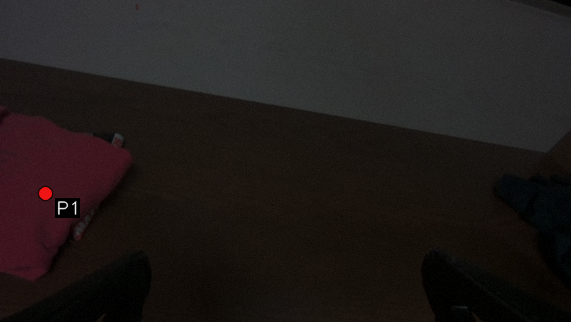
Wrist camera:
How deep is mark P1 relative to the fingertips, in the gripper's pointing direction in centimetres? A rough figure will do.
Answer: About 21 cm.
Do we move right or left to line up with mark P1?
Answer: Left.
